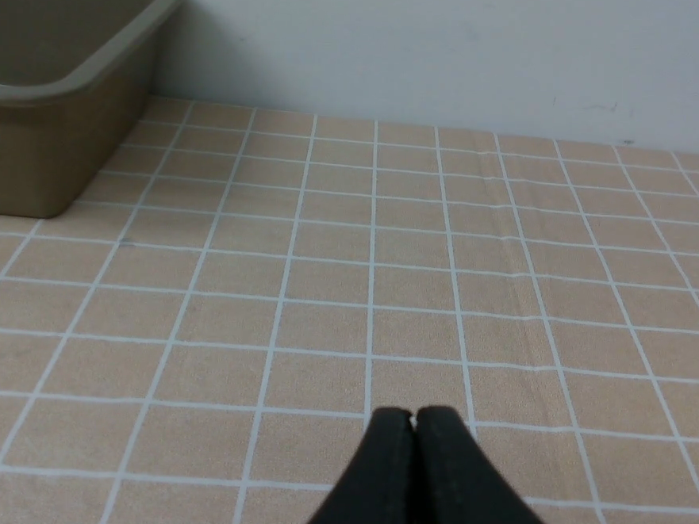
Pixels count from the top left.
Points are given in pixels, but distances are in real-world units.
Q1. How far apart, point to point, are the spot at 182,151 and the spot at 489,315? Answer in a sentence.
A1. The spot at 489,315 lies at a distance from the spot at 182,151 of about 0.252 m.

Q2. Depth of the spot at 182,151 from the viewer? Answer in a sentence.
A2. From the lens, the spot at 182,151 is about 0.510 m away.

Q3. Can you tell how far the spot at 383,70 is from the camera? Answer in a sentence.
A3. The z-distance from the camera to the spot at 383,70 is 0.559 m.

Q4. Range to the spot at 539,225? Answer in a sentence.
A4. The spot at 539,225 appears at a camera distance of 0.464 m.

